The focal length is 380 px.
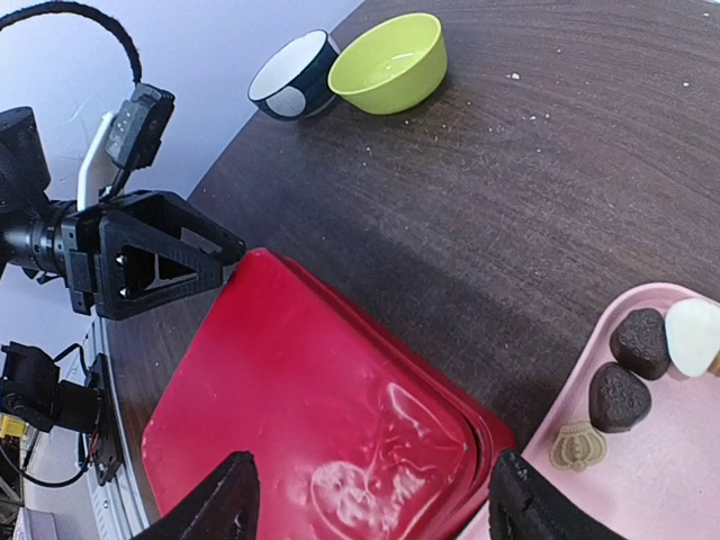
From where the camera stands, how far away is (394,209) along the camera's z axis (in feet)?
0.907

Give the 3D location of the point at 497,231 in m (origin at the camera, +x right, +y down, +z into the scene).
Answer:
(0.080, -0.022, 0.222)

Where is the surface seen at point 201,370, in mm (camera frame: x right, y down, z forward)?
(-99, 62, 211)

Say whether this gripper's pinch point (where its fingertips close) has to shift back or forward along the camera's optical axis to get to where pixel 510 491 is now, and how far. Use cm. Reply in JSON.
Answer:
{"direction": "back", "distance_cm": 1.9}

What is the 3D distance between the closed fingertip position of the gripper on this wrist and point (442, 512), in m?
0.046

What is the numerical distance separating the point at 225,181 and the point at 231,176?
0.011m

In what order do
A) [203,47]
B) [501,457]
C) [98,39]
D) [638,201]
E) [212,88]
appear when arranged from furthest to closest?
[212,88]
[203,47]
[98,39]
[638,201]
[501,457]

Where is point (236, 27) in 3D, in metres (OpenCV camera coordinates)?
(-0.197, -0.367, 0.482)

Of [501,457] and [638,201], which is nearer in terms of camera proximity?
[501,457]

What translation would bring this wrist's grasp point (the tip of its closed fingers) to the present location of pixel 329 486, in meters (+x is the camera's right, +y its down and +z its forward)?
(-0.016, 0.031, 0.041)

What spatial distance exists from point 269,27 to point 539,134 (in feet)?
1.584

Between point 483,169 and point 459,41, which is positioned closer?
point 483,169

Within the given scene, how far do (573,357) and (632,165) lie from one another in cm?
12.3

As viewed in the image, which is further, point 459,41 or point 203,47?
point 203,47

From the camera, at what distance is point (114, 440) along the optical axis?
1.139ft

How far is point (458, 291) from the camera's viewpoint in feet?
0.721

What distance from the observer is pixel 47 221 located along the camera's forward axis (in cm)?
20.5

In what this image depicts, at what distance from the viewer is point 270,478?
149 mm

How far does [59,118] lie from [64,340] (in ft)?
1.267

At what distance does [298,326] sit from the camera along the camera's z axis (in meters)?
0.179

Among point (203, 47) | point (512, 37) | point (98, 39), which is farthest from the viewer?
point (203, 47)

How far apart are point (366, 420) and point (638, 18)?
0.375 m

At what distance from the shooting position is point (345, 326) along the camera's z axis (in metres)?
0.166

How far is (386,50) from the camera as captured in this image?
33.2 cm

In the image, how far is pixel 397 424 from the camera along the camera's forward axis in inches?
5.11

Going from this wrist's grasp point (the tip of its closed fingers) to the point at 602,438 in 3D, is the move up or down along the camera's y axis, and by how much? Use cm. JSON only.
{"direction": "down", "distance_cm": 1.8}

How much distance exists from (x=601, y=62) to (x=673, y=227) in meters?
0.155
